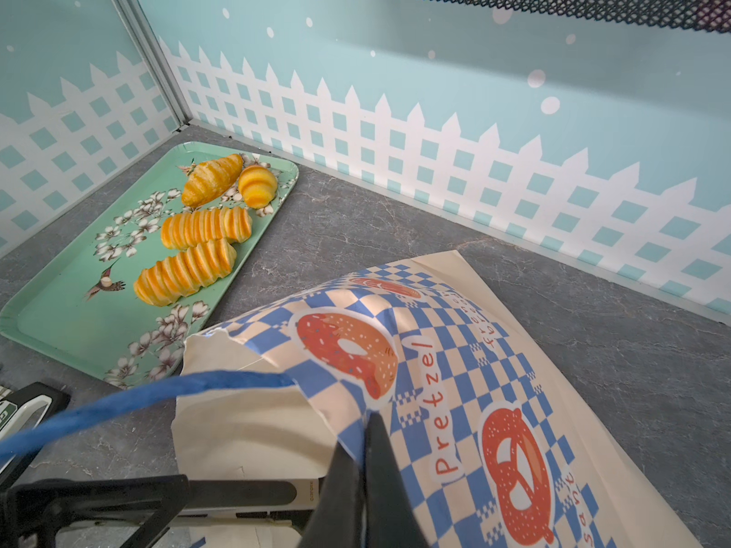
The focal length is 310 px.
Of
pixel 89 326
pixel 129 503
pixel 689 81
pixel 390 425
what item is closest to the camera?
pixel 390 425

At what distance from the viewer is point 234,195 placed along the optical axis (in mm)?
591

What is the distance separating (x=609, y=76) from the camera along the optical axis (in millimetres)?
340

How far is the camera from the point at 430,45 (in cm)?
40.6

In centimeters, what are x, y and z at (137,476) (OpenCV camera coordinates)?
(-26.1, 21.6, 35.7)

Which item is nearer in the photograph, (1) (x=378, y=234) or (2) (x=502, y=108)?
(2) (x=502, y=108)

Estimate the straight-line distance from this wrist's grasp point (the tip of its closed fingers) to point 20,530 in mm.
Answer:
175

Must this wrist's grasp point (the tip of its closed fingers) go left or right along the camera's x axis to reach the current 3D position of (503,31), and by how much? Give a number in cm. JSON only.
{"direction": "right", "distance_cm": 16.7}

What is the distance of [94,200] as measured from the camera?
605 mm

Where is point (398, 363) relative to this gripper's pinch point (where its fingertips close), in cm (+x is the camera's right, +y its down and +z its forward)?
(1.3, -1.7, 1.7)

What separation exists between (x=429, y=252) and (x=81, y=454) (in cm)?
52.3

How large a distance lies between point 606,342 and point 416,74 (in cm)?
44.2

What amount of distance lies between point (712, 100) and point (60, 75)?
99.2cm

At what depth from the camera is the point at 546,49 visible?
35.0 centimetres

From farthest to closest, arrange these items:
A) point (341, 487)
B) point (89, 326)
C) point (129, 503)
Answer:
point (89, 326)
point (129, 503)
point (341, 487)

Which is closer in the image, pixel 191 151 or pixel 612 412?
pixel 612 412

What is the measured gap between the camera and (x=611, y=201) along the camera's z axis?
43.3cm

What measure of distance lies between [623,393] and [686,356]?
11.2cm

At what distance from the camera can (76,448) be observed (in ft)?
1.23

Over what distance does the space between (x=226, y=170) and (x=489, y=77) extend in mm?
475

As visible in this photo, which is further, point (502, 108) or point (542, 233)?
point (542, 233)

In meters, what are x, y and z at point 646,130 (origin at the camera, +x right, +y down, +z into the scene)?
(0.331, -0.159, 0.358)

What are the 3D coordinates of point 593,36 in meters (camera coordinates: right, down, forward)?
(0.246, -0.240, 0.324)

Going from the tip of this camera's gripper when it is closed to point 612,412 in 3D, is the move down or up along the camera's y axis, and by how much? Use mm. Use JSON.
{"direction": "down", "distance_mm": 110}

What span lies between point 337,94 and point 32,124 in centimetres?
57.6

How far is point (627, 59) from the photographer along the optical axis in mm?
323

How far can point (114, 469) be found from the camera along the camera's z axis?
0.36 meters
